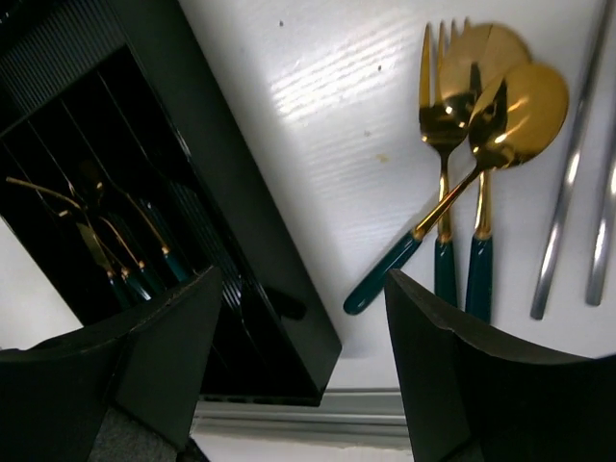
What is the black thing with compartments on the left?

A cutlery tray

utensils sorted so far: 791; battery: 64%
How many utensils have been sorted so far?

So far, 791 utensils have been sorted.

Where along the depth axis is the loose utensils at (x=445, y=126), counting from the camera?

18.4 centimetres

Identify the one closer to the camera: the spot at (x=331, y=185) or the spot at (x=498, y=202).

The spot at (x=498, y=202)

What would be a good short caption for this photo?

Gold cutlery beside a black tray

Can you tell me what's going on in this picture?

A gripper's two dark fingers hover over a pale surface where gold cutlery with dark green handles lies beside a black tray holding more utensils.

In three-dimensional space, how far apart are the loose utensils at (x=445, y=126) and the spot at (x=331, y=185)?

7.7 centimetres

